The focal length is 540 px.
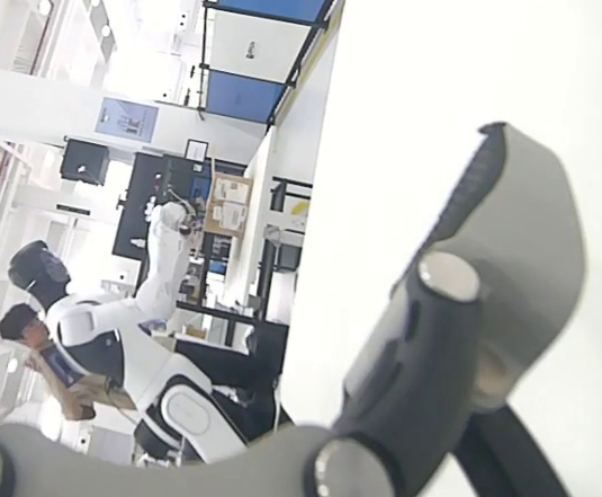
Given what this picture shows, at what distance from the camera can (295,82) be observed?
14.532 ft

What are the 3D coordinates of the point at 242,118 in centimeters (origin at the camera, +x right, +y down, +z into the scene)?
(-58.9, -139.9, 530.1)

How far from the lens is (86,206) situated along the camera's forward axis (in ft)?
23.32

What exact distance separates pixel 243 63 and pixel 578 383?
4407 mm

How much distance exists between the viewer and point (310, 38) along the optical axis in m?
3.84

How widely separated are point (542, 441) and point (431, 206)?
163mm

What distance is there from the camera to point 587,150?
23.4 centimetres

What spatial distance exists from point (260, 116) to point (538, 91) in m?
5.17

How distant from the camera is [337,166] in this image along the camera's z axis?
604mm

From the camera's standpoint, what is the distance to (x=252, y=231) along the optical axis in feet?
5.58

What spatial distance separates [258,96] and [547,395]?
4859mm

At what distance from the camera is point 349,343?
49.7 centimetres

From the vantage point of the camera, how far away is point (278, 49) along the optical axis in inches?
157.12

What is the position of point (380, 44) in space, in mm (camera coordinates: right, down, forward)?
(82, -210, 518)

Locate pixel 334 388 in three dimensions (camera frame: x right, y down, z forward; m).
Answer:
(0.025, 0.118, 0.515)

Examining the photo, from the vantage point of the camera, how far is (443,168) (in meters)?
0.36
